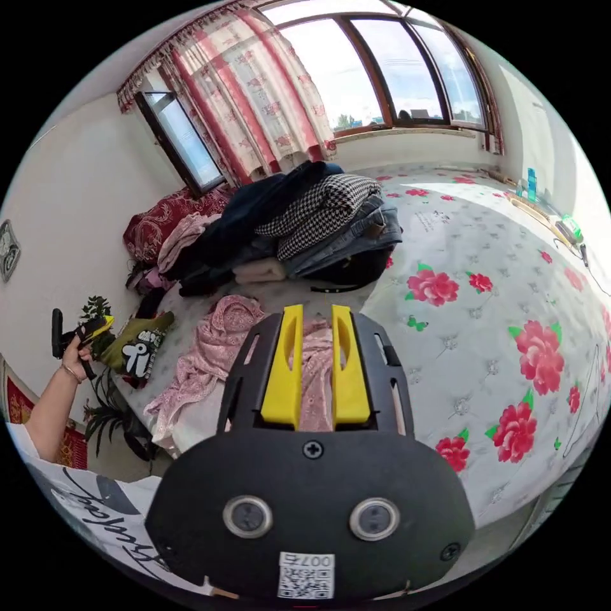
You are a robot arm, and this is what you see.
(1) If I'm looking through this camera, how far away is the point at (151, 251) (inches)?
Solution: ~36.0 in
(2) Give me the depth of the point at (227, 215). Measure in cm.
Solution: ~43.0 cm
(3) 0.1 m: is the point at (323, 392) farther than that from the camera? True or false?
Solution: true
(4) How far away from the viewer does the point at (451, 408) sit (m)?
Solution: ~0.226 m
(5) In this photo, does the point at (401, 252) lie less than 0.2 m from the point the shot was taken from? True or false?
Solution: false
